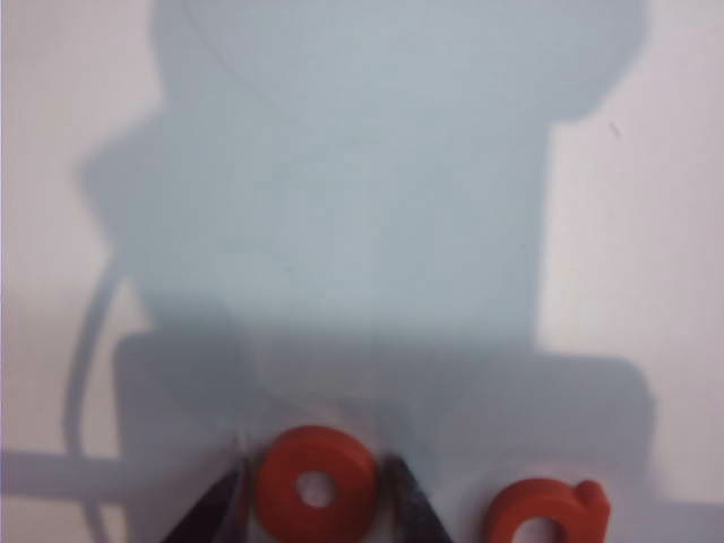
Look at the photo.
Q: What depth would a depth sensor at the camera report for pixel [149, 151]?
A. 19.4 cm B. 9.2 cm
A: B. 9.2 cm
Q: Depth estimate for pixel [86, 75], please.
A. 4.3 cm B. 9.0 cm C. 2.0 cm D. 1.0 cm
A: B. 9.0 cm
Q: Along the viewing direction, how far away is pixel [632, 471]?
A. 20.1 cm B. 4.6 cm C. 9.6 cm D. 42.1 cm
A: C. 9.6 cm
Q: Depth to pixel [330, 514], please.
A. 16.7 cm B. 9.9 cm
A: B. 9.9 cm
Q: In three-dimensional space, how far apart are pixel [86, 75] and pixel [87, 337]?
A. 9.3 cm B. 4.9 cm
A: B. 4.9 cm
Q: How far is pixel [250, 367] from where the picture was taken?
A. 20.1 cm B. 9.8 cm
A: B. 9.8 cm
